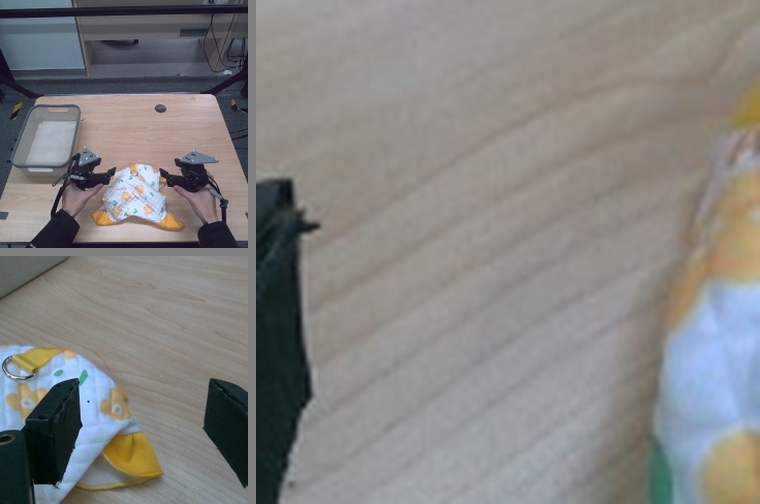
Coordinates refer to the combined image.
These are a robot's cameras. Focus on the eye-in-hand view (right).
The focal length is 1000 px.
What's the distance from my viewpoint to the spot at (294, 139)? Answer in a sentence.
The camera is separated from the spot at (294, 139) by 8.3 inches.
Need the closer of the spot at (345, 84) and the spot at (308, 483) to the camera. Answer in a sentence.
Between the spot at (345, 84) and the spot at (308, 483), the one more in the foreground is the spot at (308, 483).
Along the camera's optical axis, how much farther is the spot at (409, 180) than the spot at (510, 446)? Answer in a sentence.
The front-to-back separation from the spot at (510, 446) back to the spot at (409, 180) is 1.1 inches.
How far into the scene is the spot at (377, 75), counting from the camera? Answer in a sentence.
In camera coordinates, the spot at (377, 75) has a depth of 8.8 inches.
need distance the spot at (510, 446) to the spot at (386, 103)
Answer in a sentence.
The estimated distance from the spot at (386, 103) to the spot at (510, 446) is 3.3 inches.
